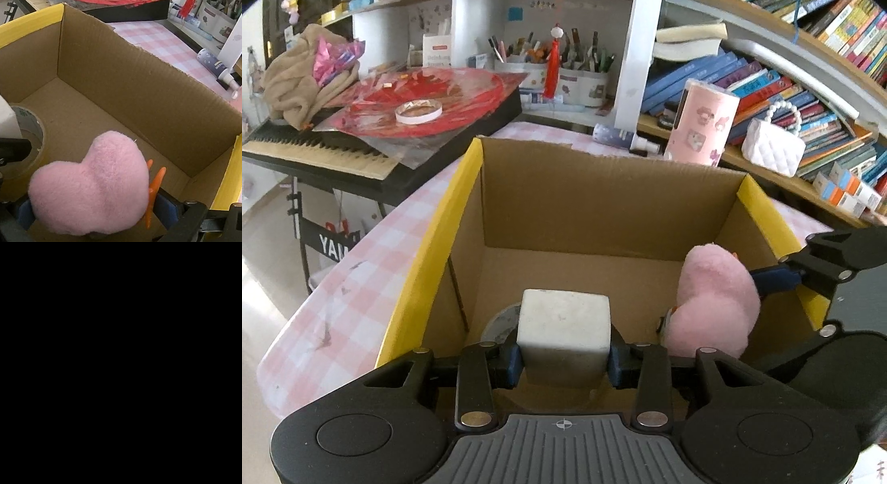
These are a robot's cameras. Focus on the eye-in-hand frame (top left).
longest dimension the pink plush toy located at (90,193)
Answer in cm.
roughly 6.5 cm
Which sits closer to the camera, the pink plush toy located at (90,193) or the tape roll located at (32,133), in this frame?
the pink plush toy
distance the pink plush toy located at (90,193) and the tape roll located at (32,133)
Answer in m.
roughly 0.136 m
